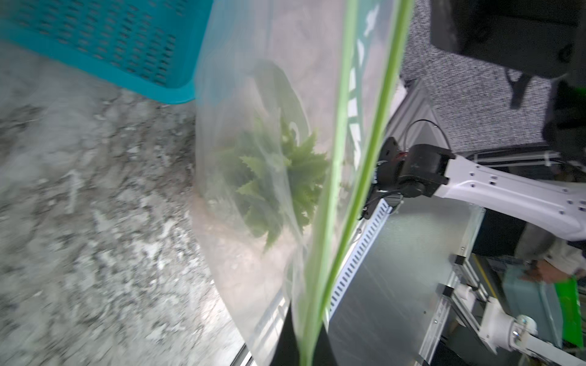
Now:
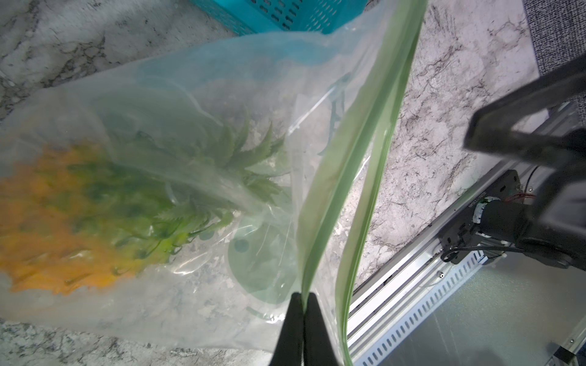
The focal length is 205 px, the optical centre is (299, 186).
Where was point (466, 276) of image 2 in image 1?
[379, 226]
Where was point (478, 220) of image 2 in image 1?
[375, 181]
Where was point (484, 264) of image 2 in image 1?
[390, 213]
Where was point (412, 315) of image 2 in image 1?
[346, 269]
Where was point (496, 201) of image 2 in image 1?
[385, 163]
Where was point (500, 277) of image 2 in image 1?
[404, 219]
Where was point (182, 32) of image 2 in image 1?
[59, 75]
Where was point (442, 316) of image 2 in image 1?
[369, 262]
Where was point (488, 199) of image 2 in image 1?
[377, 163]
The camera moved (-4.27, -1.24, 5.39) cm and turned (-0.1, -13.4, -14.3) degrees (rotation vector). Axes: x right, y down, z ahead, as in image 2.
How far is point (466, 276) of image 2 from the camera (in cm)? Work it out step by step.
In image 1: (379, 226)
Lens distortion: small
Corrected for the turn = (379, 226) rotated by (0.1, 13.4, 14.3) degrees = (426, 258)
Disparity in x = 426 - 466 = -40 px
Pixels from centre = 426 - 299 = 127 px
Depth = (focal length * move right - pixels from centre * move ahead) / disparity = (205 * (-4.27) - 127 * 5.39) / (-40) = (-875.35 - 684.53) / (-40) = -1559.88 / (-40) = 39.0 cm
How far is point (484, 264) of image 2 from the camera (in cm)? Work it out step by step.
In image 1: (390, 213)
Lens distortion: small
Corrected for the turn = (390, 213) rotated by (0.1, 13.4, 14.3) degrees = (443, 248)
Disparity in x = 443 - 484 = -41 px
Pixels from centre = 443 - 299 = 144 px
Depth = (focal length * move right - pixels from centre * move ahead) / disparity = (205 * (-4.27) - 144 * 5.39) / (-41) = (-875.35 - 776.16) / (-41) = -1651.51 / (-41) = 40.3 cm
